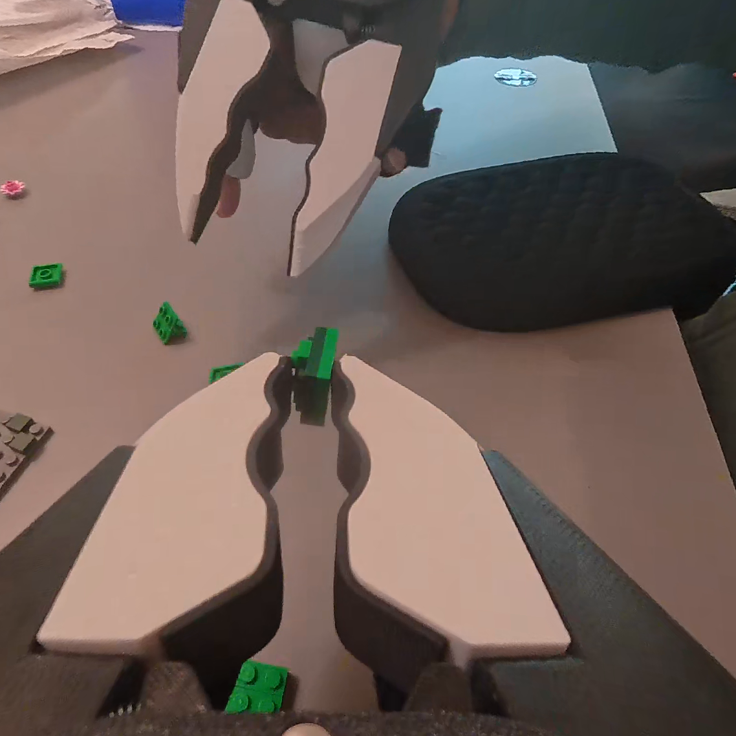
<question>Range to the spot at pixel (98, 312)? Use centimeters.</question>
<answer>Around 26.4 cm</answer>
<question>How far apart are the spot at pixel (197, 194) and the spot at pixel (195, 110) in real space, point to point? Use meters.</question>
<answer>Around 0.032 m</answer>
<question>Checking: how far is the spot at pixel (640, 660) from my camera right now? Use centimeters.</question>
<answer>Around 6.4 cm</answer>
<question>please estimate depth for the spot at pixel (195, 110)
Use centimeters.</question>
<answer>Around 20.7 cm</answer>
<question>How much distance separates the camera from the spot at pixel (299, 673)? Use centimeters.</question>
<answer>Around 16.1 cm</answer>
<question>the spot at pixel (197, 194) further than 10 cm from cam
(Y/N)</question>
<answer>Y</answer>
